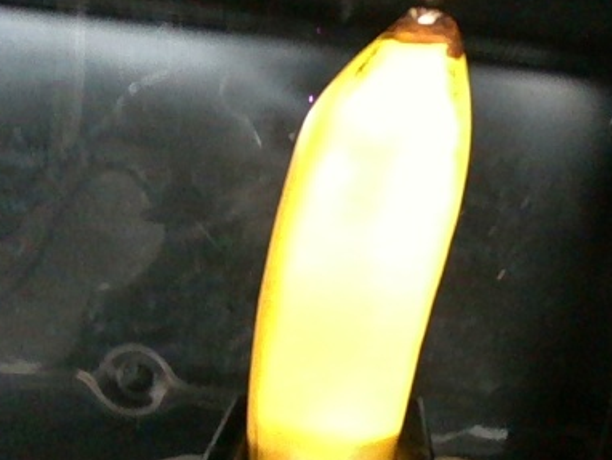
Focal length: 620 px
How far from the camera would you say point (x=117, y=385) is?
(A) 1638 millimeters (B) 199 millimeters (C) 811 millimeters (D) 402 millimeters
B
How far away does the banana at (x=353, y=311) sit from the point where this was shot?
(A) 240 millimeters (B) 972 millimeters (C) 119 millimeters (D) 483 millimeters
C
Let me know the depth of point (x=519, y=130).
(A) 171 millimeters (B) 370 millimeters (C) 800 millimeters (D) 1731 millimeters
A
Kindly provide the distance between point (x=494, y=398) and point (x=117, y=385).
(A) 41 millimeters (B) 83 millimeters (C) 117 millimeters (D) 59 millimeters
C
